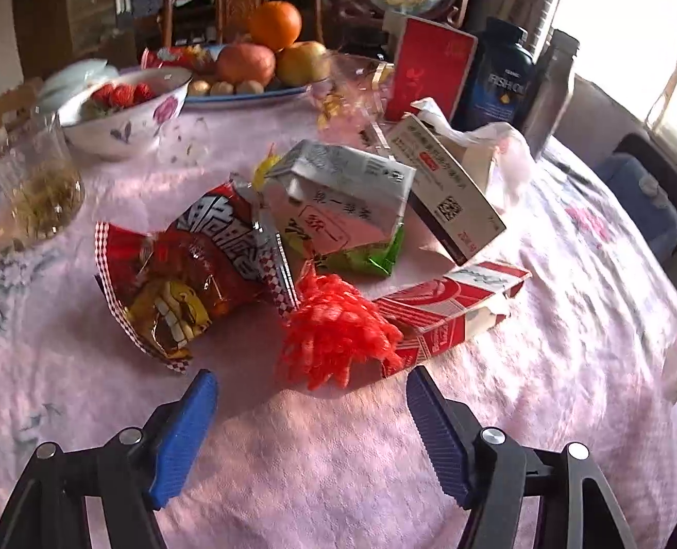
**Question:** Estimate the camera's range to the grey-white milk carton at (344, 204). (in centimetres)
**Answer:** 14 centimetres

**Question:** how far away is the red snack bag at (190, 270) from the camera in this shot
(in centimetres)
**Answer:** 14 centimetres

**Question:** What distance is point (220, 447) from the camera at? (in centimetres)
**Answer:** 12 centimetres

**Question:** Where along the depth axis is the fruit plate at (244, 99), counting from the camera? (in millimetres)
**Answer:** 311 millimetres

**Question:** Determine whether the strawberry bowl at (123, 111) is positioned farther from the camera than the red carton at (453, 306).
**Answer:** yep

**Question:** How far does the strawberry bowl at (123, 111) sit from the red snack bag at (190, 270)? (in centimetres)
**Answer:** 18 centimetres

